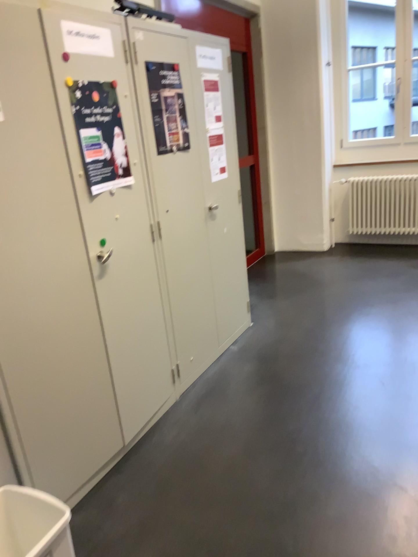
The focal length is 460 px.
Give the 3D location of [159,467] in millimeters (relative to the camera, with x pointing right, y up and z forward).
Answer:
(-216, -861, 2037)

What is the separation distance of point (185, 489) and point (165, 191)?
1386 millimetres

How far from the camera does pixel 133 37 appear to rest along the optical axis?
2.02 m

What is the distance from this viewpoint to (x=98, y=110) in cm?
187

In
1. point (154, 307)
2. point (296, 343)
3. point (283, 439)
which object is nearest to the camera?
point (283, 439)

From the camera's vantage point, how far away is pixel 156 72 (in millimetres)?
2217

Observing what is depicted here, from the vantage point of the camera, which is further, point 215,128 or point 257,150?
point 257,150

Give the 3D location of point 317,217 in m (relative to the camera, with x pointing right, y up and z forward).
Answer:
(1.17, 0.59, 4.94)

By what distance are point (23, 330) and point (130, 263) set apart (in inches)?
24.9

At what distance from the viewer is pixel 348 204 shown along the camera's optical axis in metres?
4.85

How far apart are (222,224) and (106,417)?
140 centimetres

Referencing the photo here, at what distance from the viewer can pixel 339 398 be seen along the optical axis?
7.88 ft

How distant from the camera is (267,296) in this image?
3.92 m

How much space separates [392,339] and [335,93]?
282cm

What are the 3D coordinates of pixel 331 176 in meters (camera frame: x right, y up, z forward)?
(1.30, 1.02, 4.90)

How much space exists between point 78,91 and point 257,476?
5.56 feet

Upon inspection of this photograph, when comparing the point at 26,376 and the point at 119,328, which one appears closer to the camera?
the point at 26,376

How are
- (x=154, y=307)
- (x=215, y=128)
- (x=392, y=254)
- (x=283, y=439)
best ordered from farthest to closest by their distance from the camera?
1. (x=392, y=254)
2. (x=215, y=128)
3. (x=154, y=307)
4. (x=283, y=439)

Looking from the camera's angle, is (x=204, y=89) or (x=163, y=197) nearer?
(x=163, y=197)

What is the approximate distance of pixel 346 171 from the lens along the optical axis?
4898 millimetres

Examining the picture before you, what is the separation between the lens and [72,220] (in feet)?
5.79

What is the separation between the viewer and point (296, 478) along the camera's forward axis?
1887 mm

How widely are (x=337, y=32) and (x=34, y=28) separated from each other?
3851 millimetres
